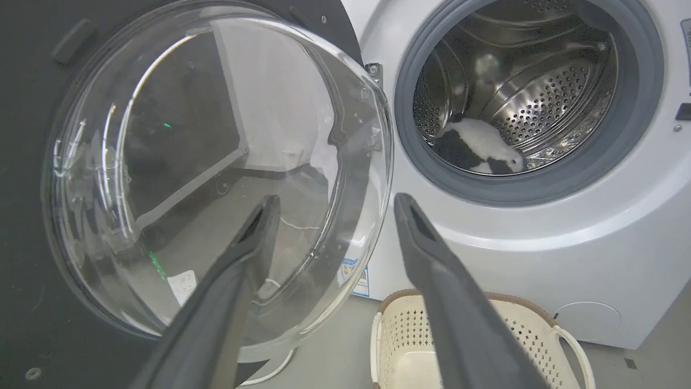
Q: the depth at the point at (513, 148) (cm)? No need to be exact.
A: 64
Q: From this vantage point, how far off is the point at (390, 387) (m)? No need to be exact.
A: 0.53
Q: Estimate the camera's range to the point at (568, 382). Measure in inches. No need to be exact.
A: 16
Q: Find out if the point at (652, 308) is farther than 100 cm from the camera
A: no
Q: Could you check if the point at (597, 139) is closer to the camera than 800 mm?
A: yes
